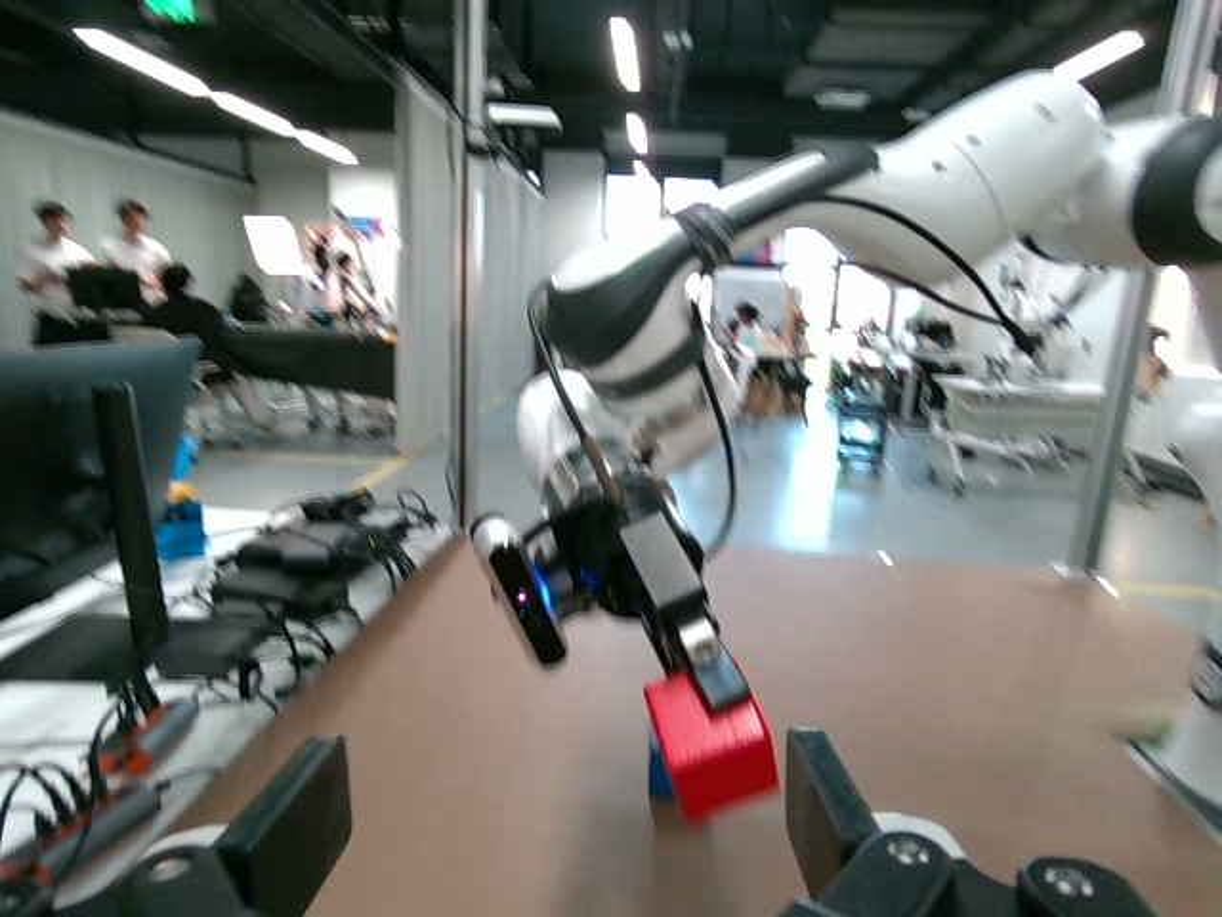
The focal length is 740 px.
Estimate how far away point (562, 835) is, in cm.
64.3
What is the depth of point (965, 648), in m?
1.041
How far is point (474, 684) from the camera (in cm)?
88.8
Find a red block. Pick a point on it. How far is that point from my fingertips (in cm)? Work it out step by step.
Where the fingertips would meet: at (570, 746), depth ≈ 16.4 cm
Red block: at (718, 759), depth ≈ 41.6 cm
Forward = object depth - fingertip depth = 41.6 - 16.4 = 25.2 cm
Right of the fingertips ≈ 6.8 cm
Down from the fingertips ≈ 10.3 cm
Distance = √(forward² + right² + down²) = √(25.2² + 6.8² + 10.3²) = 28.1 cm
